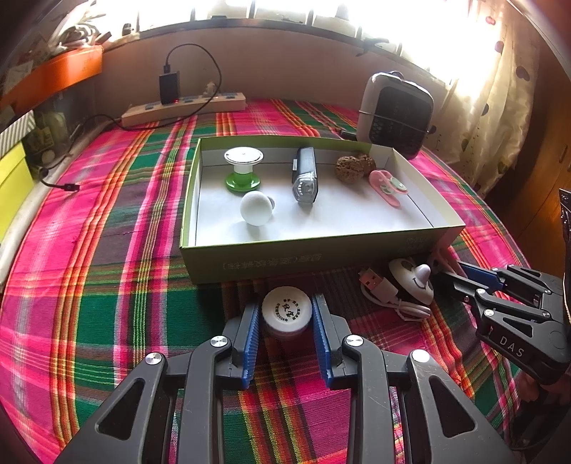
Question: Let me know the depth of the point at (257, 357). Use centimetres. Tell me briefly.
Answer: That's 11 cm.

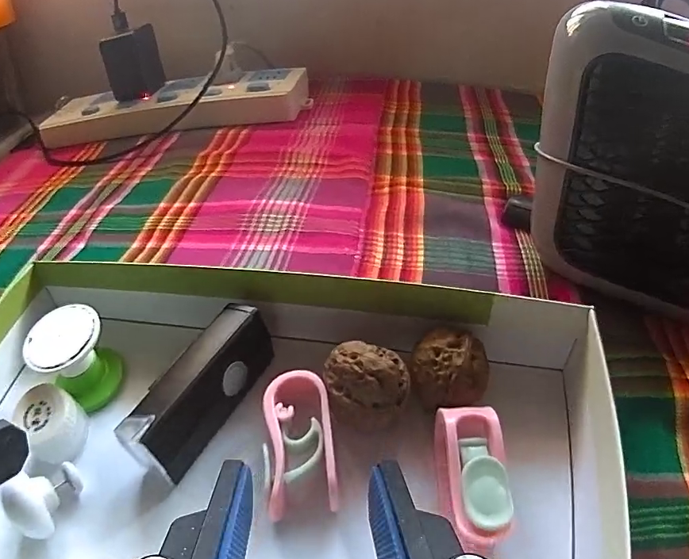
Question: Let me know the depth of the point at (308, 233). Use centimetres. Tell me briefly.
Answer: That's 25 cm.

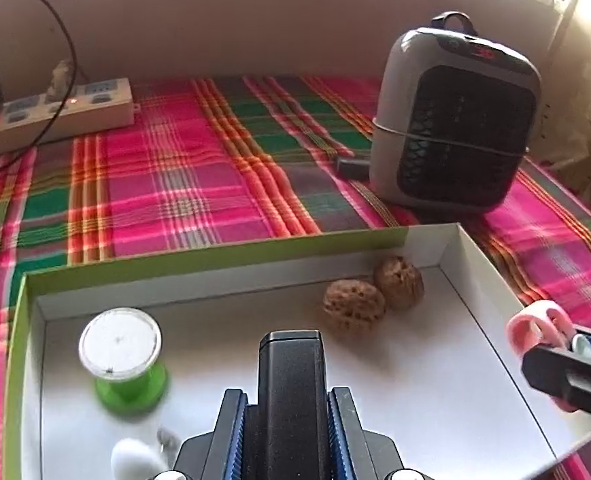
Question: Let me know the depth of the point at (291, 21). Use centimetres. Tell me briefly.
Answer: That's 47 cm.

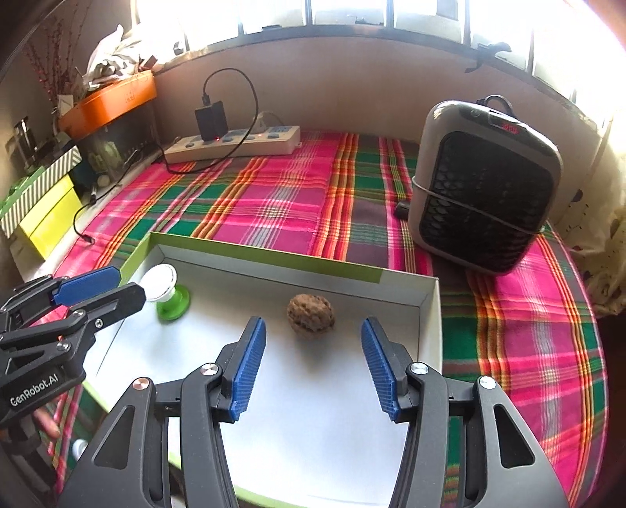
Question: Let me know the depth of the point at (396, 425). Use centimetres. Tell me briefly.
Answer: That's 11 cm.

